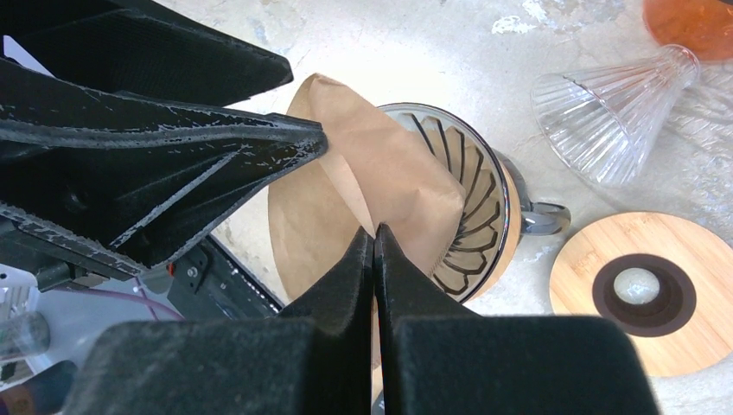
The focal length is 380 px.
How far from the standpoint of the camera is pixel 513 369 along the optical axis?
3.2 cm

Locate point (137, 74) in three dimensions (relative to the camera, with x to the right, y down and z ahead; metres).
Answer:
(-0.090, -0.052, 0.141)

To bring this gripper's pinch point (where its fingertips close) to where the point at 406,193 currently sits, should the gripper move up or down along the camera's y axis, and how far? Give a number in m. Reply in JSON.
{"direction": "up", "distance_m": 0.033}

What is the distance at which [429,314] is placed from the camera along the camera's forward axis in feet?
0.261

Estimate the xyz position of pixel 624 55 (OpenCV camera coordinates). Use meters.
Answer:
(0.185, -0.116, 0.274)

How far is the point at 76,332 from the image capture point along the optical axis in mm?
670

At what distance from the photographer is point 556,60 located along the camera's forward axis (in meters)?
0.295

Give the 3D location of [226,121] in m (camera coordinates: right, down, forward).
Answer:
(-0.046, -0.029, 0.116)

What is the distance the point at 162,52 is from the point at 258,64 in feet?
0.119

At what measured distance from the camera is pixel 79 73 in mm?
133

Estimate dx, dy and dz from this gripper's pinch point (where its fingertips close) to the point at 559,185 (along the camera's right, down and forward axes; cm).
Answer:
(15.2, -4.8, 15.3)

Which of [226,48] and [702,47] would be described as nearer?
[226,48]

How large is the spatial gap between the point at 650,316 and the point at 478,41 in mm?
252

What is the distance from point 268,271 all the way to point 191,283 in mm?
139

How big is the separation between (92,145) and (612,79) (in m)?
0.311

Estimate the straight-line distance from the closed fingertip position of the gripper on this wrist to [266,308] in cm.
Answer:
34.1

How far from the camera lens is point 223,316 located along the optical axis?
49.2cm

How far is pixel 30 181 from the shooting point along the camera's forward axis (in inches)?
3.60

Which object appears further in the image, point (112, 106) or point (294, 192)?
point (294, 192)

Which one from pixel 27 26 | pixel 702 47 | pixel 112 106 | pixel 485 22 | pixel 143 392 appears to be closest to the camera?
pixel 143 392

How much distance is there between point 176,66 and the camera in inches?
5.67

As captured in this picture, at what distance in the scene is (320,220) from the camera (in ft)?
0.481

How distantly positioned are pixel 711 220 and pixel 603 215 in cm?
6.5

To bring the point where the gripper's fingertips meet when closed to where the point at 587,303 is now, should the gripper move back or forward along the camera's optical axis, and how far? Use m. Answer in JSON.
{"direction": "forward", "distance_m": 0.131}

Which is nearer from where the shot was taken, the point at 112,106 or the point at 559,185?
the point at 112,106

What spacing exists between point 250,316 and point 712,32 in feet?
1.620

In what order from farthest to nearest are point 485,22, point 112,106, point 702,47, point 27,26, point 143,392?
1. point 485,22
2. point 702,47
3. point 27,26
4. point 112,106
5. point 143,392
